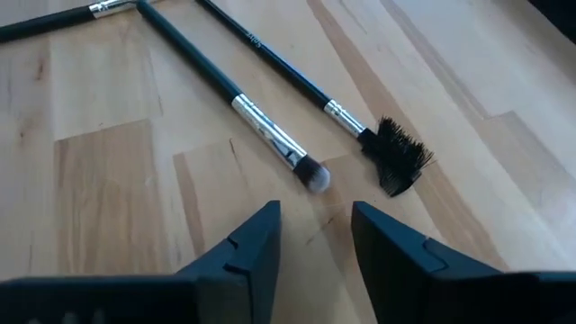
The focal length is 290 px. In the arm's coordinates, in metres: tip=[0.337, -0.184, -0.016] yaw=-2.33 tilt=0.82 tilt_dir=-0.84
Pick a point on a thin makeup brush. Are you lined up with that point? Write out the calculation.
Thin makeup brush: at (310, 172)
Where the gripper would land if it went straight down: (321, 213)
Gap right in the picture ≈ -0.005 m
Gap up in the picture ≈ 0.013 m
Picture right, in the arm's axes = (cos(yaw), sin(yaw)) = (cos(-2.33), sin(-2.33)) = (-0.688, -0.725)
Picture up, in the arm's axes = (-sin(yaw), cos(yaw)) = (0.725, -0.688)
Move = gap right × picture right + gap up × picture up = -0.005 × (-0.688, -0.725) + 0.013 × (0.725, -0.688) = (0.013, -0.005) m
New position = tip + move = (0.337, -0.184) + (0.013, -0.005) = (0.350, -0.189) m
Length of the move = √(0.013² + (-0.005)²) = 0.014 m
Lined up (within 0.02 m)? 0.014 < 0.02, so yes
